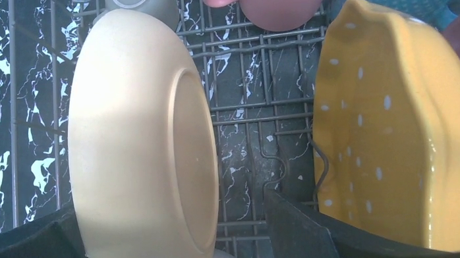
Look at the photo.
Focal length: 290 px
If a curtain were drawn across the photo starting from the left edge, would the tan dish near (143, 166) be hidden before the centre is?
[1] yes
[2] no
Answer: 1
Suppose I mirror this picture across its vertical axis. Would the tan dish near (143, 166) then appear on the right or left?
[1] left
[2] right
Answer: 2
